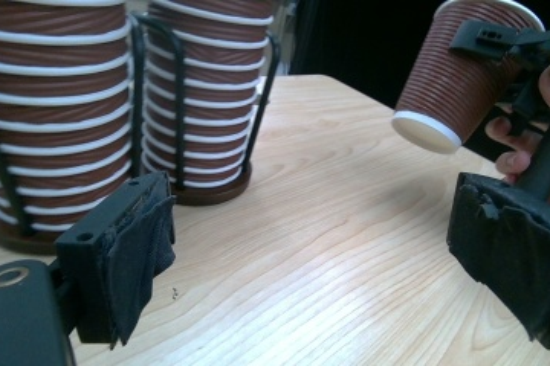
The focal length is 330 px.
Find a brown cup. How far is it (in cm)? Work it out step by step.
Location: (457, 83)
Edge pixels: (422, 49), (501, 93)
Span in the image = sqrt((501 - 422)**2 + (93 - 49)**2) = 90 px
Physical span ~ 7.1 cm
Depth = focal length * physical span / span in the image = 330 * 7.1 / 90 = 26.0 cm
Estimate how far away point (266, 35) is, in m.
0.237
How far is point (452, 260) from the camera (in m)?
0.279
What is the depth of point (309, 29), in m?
1.517
